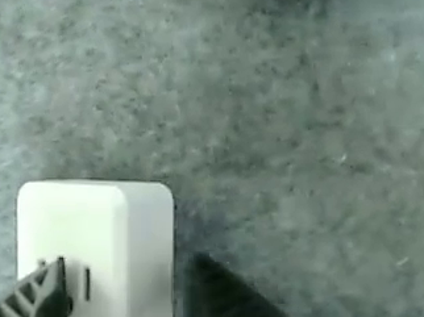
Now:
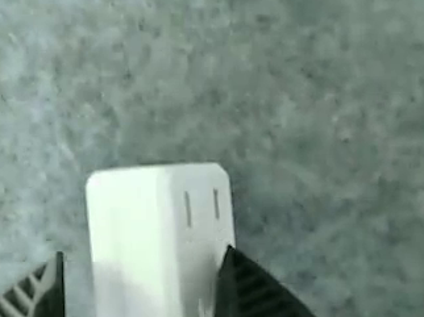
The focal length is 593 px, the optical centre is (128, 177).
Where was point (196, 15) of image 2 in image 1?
[28, 44]
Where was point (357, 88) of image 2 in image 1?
[177, 127]
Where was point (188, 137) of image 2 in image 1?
[14, 164]
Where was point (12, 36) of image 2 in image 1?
out of view
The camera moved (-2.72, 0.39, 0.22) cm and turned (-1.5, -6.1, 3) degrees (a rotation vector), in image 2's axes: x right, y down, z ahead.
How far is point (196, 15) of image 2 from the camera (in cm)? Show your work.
Match in image 1: (28, 44)
Lens distortion: small
With the camera's turn undone = (28, 44) rotated by (1.5, 6.1, -3) degrees = (84, 33)
Parallax in x = 84 − 196 = -112 px
Pixels from centre = 84 − 128 = -44 px
Depth = (focal length × move right − pixels from centre × move ahead) / parallax = (593 × (-2.72) − (-44) × 0.22) / (-112) = (-1612.96 − (-9.68)) / (-112) = -1603.28 / (-112) = 14.3 cm
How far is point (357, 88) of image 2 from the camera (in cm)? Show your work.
Match in image 1: (177, 127)
Lens distortion: small
With the camera's turn undone = (177, 127) rotated by (1.5, 6.1, -3) degrees = (238, 106)
Parallax in x = 238 − 357 = -119 px
Pixels from centre = 238 − 128 = 110 px
Depth = (focal length × move right − pixels from centre × move ahead) / parallax = (593 × (-2.72) − 110 × 0.22) / (-119) = (-1612.96 − 24.2) / (-119) = -1637.16 / (-119) = 13.8 cm
